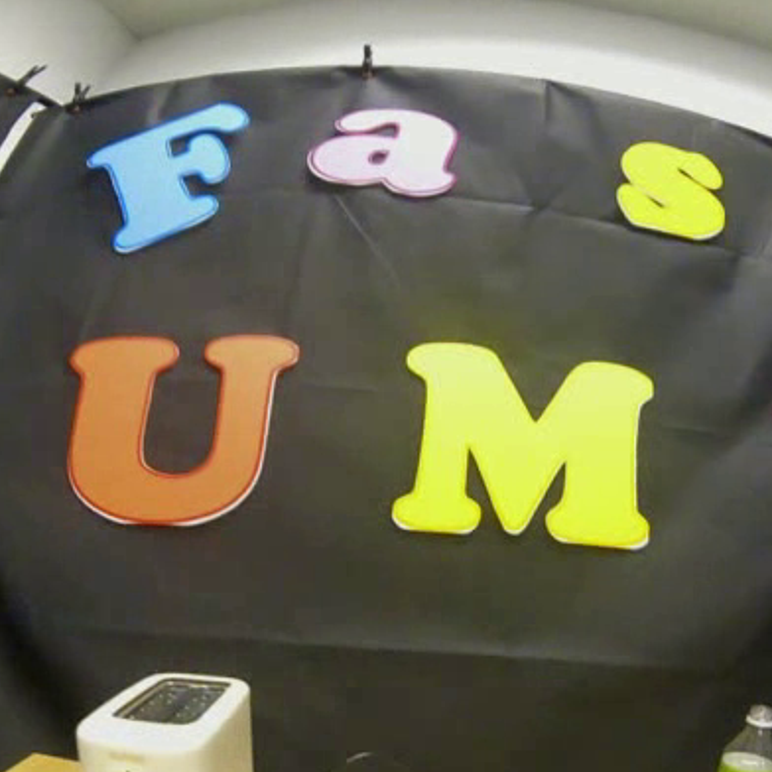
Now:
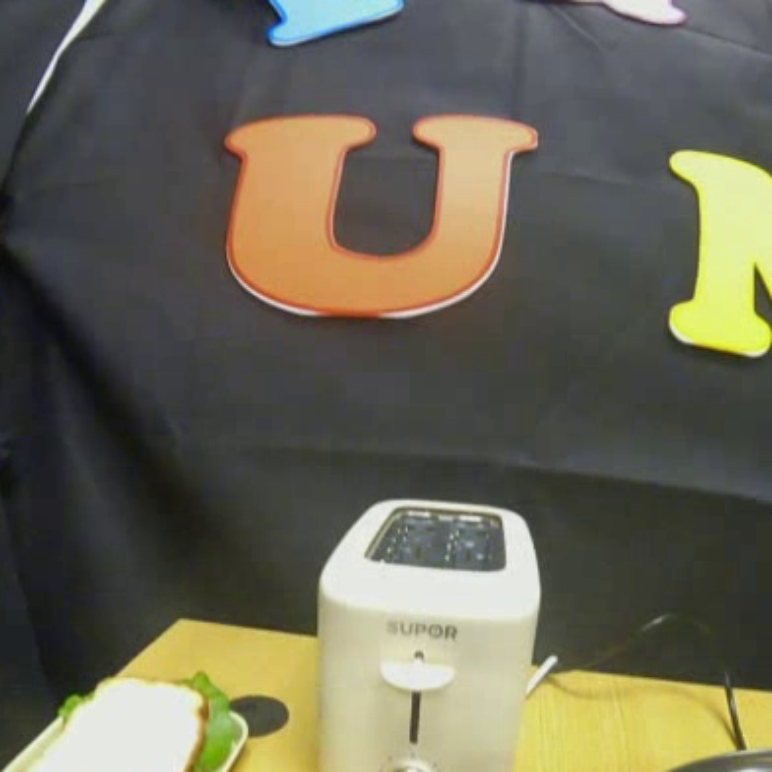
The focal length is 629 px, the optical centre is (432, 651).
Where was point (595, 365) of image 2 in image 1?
[332, 556]
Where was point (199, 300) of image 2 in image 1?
[52, 503]
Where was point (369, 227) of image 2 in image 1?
[168, 445]
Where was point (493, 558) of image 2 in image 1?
[201, 714]
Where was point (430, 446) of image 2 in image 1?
[213, 629]
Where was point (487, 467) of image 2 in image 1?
[254, 644]
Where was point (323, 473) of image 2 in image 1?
[139, 651]
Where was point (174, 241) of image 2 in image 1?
[35, 459]
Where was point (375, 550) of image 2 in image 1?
[128, 709]
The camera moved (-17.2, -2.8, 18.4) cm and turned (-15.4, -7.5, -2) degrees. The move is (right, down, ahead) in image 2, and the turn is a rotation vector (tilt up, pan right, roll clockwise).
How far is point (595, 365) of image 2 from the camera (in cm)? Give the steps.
Match in image 1: (332, 556)
Lens distortion: too large to triangulate
Depth by eye: about 52.6 cm
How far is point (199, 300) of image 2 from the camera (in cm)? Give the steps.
Match in image 1: (52, 503)
Lens distortion: too large to triangulate
Depth by eye: about 48.6 cm
